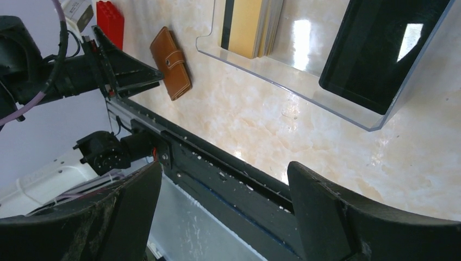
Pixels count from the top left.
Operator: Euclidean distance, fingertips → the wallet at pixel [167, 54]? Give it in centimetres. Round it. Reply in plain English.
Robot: Measured at the fingertips, my distance to the wallet at pixel [167, 54] is 30 cm.
